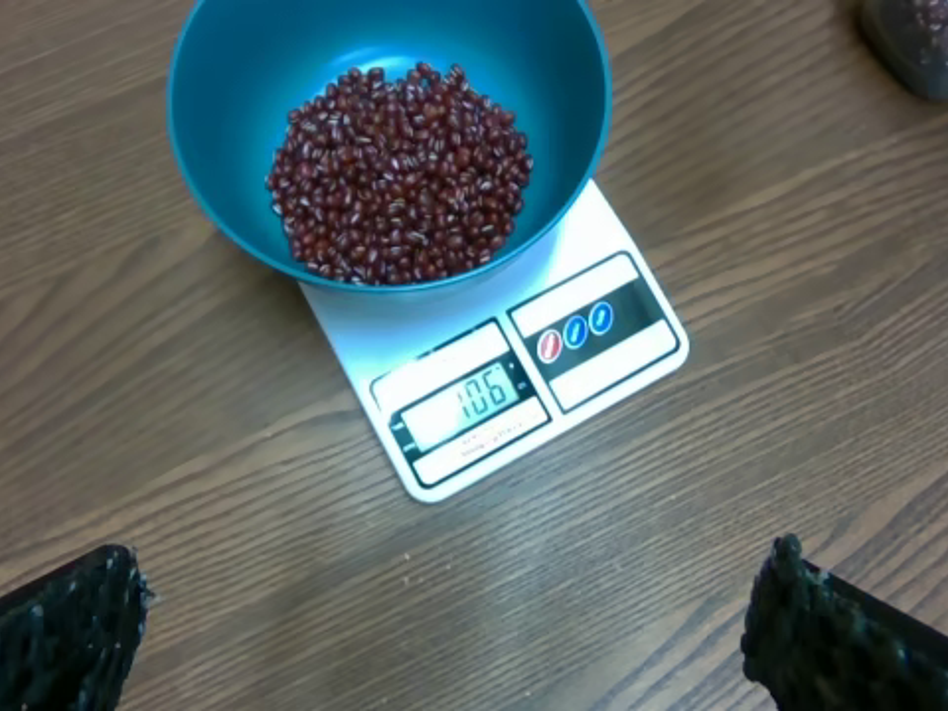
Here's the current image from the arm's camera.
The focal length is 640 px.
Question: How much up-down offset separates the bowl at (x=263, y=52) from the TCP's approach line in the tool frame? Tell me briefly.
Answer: Should be 0.069 m up.

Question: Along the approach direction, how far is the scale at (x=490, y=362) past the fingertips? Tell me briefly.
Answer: The scale: 0.199 m.

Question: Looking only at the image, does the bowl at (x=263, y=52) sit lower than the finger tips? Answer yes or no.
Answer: No.

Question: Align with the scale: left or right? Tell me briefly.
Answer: The answer is right.

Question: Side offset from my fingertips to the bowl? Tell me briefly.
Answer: 0.085 m left to line up with the bowl.

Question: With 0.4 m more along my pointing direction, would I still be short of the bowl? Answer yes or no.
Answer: No.

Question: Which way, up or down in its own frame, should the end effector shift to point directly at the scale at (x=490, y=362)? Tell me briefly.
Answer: The gripper should go down.

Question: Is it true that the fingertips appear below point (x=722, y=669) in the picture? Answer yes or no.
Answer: No.

